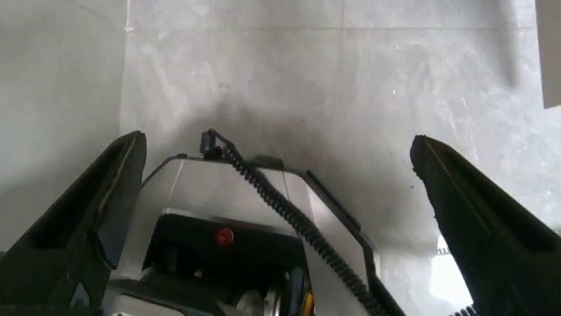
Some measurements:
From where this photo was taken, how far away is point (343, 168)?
77.0 cm, roughly.

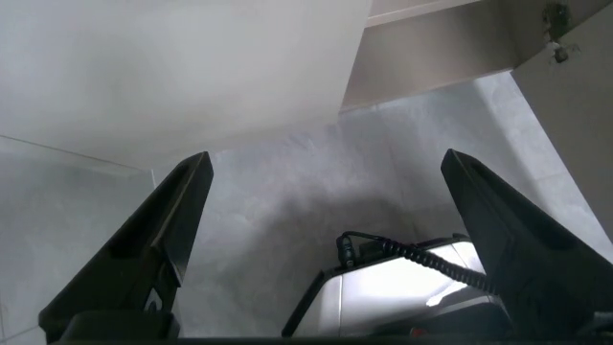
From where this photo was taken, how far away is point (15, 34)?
19.9 cm, roughly.

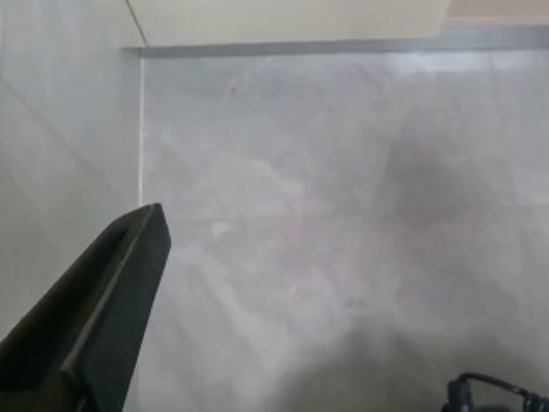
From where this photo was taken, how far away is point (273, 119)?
84.7 cm, roughly.

